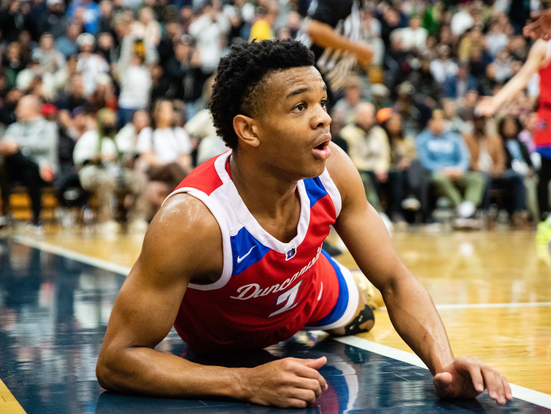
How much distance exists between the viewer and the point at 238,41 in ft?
7.45

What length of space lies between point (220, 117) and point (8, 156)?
7.95m

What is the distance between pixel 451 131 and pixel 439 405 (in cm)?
877

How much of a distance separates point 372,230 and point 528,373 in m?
0.71

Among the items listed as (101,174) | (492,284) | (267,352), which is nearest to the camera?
(267,352)

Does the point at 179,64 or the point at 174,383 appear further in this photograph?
the point at 179,64

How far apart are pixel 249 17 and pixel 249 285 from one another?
439 inches

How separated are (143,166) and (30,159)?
154 centimetres

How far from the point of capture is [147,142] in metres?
9.35

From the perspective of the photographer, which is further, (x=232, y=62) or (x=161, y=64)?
(x=161, y=64)

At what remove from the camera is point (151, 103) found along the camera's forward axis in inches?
408

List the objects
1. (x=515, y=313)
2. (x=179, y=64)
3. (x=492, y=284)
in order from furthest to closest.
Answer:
(x=179, y=64)
(x=492, y=284)
(x=515, y=313)

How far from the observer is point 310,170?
2.02 metres

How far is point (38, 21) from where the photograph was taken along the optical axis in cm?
1178

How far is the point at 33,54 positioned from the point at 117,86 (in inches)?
60.0

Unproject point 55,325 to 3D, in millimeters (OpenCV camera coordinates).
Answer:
(-1028, 554, 3139)

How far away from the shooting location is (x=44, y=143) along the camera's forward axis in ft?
30.8

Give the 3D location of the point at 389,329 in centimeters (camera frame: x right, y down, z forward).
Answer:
(53, 57, 310)

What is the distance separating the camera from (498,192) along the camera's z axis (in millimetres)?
10359

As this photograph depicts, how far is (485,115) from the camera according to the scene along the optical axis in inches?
304

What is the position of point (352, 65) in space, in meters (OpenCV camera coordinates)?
(0.53, -0.98, 4.65)

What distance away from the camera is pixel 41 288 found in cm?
430

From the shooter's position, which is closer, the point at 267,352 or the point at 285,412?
the point at 285,412
